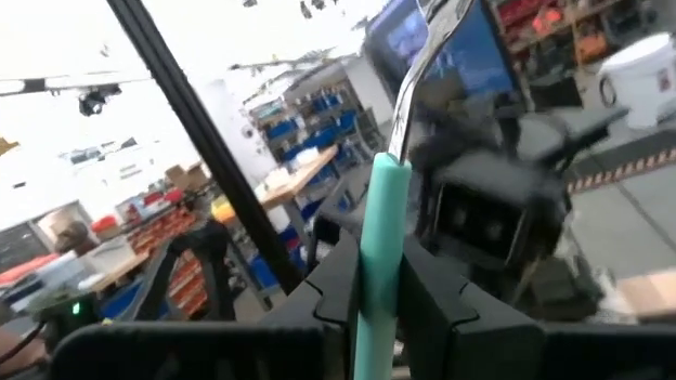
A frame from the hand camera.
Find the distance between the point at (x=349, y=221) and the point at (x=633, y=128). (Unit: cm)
379.5 cm

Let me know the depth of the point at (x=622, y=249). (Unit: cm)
177.9 cm

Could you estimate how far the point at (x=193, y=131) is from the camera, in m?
0.514 m

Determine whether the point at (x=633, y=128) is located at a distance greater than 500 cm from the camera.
No

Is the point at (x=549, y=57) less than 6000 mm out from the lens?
Yes

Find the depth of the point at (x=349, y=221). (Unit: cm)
20.6 cm

